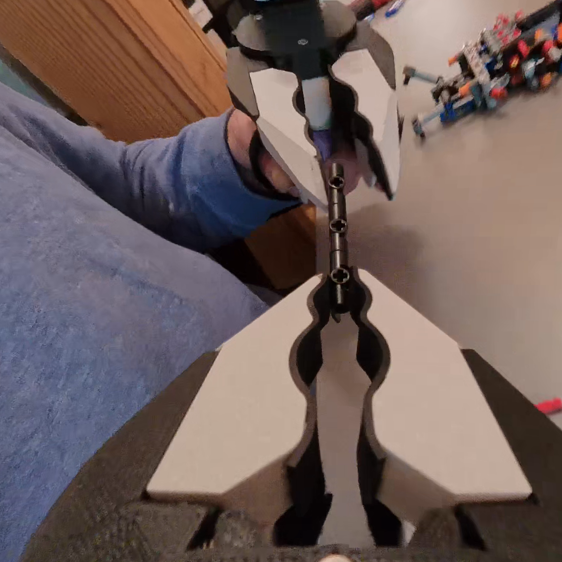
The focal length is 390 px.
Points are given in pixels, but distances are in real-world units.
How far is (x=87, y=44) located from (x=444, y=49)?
0.453m

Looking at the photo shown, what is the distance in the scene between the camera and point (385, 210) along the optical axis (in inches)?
13.18

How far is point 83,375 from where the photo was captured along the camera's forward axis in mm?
213

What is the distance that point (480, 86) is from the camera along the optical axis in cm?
31.3

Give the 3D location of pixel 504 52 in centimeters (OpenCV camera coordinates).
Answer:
(18.3, -18.4, 30.4)

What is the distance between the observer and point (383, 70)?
216 mm

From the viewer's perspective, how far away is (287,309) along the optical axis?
10.9 centimetres

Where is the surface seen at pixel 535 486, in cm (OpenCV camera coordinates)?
(4.2, 3.4, 5.6)

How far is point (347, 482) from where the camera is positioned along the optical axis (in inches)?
8.06

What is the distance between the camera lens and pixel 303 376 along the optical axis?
0.326 ft

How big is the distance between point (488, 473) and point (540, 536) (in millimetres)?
11

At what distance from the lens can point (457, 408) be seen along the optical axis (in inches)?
2.84

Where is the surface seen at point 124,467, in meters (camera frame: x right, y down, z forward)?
(-0.025, 0.032, 0.070)

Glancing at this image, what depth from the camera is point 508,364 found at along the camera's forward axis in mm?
184
